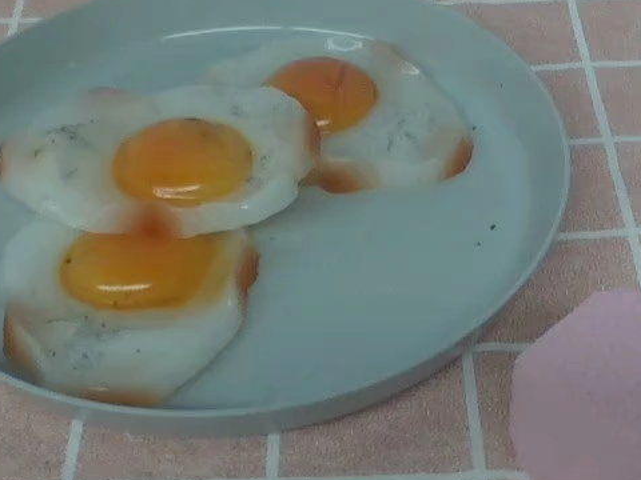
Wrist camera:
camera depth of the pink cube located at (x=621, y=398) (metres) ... 0.237
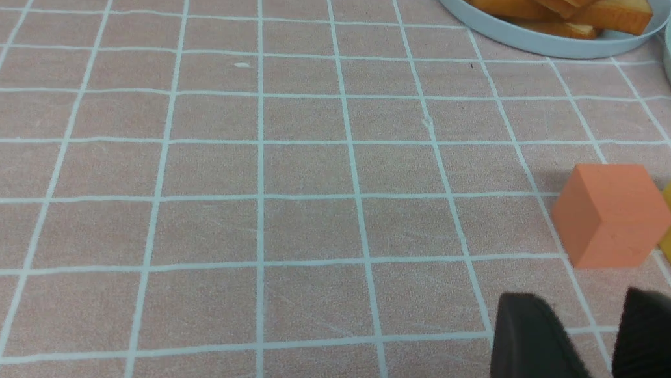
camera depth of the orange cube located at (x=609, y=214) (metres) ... 0.258
